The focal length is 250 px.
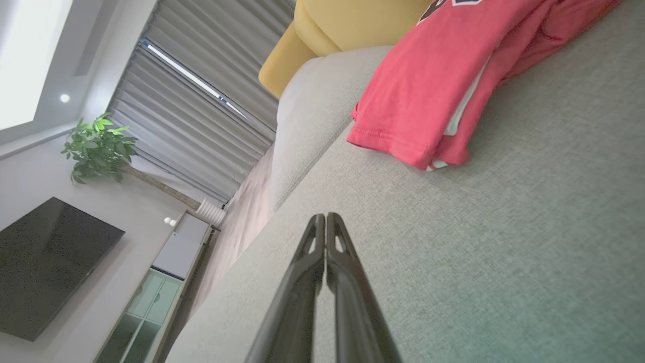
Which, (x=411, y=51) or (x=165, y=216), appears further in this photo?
(x=165, y=216)

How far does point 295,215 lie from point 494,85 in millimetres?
270

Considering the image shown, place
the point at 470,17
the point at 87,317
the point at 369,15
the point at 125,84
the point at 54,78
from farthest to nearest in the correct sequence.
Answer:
1. the point at 125,84
2. the point at 54,78
3. the point at 87,317
4. the point at 369,15
5. the point at 470,17

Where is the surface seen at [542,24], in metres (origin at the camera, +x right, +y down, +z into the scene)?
(0.150, -0.121, 0.160)

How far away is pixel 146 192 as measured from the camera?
3.25m

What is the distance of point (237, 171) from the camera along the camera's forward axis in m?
3.94

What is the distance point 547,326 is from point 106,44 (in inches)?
172.01

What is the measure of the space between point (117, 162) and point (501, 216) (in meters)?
3.88

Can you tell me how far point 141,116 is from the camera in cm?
338.9

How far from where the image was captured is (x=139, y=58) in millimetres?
3062

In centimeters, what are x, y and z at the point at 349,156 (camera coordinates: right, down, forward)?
(3.5, -6.1, 33.1)

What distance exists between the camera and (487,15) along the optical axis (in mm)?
171

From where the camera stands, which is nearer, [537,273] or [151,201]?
[537,273]

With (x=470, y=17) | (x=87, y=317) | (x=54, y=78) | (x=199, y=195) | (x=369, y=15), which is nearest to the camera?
(x=470, y=17)

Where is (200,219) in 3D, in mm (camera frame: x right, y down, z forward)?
(-1518, 224, 3080)

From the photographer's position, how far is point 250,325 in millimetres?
291

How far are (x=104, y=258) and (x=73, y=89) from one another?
2215 millimetres

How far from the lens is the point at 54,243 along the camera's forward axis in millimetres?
2009

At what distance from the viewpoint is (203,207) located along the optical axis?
3313 mm

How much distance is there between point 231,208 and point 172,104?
1646 millimetres

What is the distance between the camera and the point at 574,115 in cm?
13.8

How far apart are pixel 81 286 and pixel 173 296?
2.424ft

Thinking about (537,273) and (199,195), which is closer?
(537,273)
